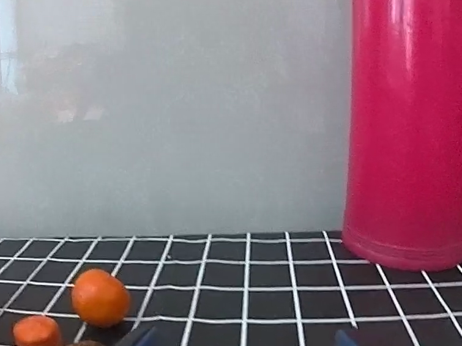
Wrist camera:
The true width of the smaller orange at 100,300 is 0.042 m.
From the camera's viewpoint, the farther of the smaller orange at 100,300 and the tall pink bottle is the tall pink bottle.
Between the smaller orange at 100,300 and the tall pink bottle at 423,101, the distance is 0.289 m.
